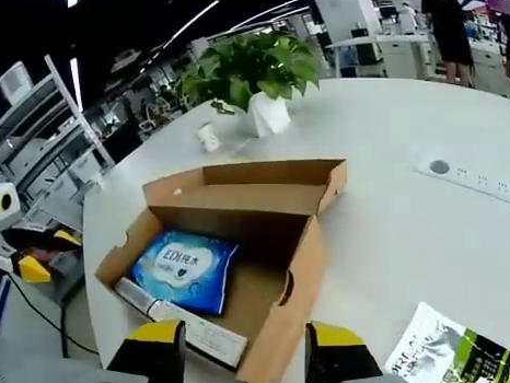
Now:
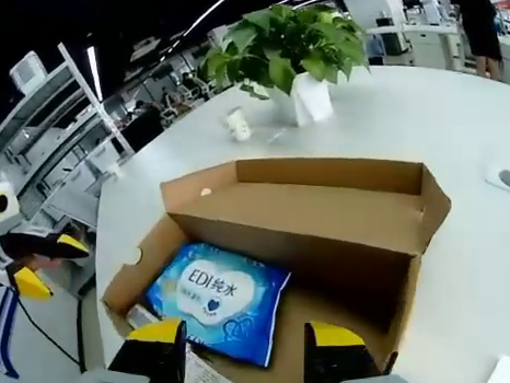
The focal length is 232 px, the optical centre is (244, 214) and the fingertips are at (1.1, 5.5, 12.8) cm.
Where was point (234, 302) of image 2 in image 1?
[197, 269]
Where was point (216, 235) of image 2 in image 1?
[184, 223]
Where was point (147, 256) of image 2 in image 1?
[131, 240]
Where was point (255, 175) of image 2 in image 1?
[218, 178]
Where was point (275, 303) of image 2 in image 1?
[225, 266]
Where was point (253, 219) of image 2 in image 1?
[210, 205]
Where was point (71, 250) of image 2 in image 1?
[66, 243]
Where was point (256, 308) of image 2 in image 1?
[212, 272]
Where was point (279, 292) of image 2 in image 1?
[229, 258]
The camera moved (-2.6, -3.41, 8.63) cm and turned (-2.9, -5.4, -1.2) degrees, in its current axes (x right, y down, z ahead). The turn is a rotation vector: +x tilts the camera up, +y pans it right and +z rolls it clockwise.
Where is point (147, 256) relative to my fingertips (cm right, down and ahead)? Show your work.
Same point in image 1: (131, 240)
Lens distortion: large, but it mostly cancels out here
Without the rotation = (131, 240) rotated by (2.9, 5.4, 1.2) degrees = (157, 225)
Shift in y = 225 - 256 = -31 px
Pixels from centre = 225 - 214 = 11 px
Depth = (focal length * move down - pixels from centre * move ahead) / shift = (232 * (-3.41) - 11 * 8.63) / (-31) = (-791.12 - 94.93) / (-31) = -886.05 / (-31) = 28.6 cm
Right of the camera ≈ -12.9 cm
Down from the camera ≈ 5.6 cm
From the fingertips = (right, down, depth) - fingertips = (-12.9, 5.6, 28.6) - (1.1, 5.5, 12.8) = (-14.0, 0.1, 15.8) cm
Between the fingers? no
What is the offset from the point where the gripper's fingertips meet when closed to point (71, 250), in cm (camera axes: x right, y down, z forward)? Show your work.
Same point in image 1: (66, 243)
Lens distortion: too large to triangulate
Depth ≈ 23.0 cm
Right of the camera ≈ -21.7 cm
Down from the camera ≈ 4.4 cm
From the fingertips = (right, down, depth) - fingertips = (-21.7, 4.4, 23.0) - (1.1, 5.5, 12.8) = (-22.8, -1.1, 10.2) cm
Between the fingers? no
